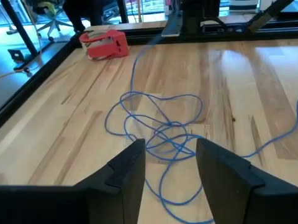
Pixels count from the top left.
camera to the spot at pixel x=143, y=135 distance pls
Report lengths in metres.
0.333 m.
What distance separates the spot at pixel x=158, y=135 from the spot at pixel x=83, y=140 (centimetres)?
About 12.8 cm apart.
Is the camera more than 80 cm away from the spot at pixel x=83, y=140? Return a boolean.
false
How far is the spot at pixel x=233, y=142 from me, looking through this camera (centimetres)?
29.8 cm.
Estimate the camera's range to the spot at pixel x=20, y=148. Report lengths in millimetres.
Depth: 351 mm.
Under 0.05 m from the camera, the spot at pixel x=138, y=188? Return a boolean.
false
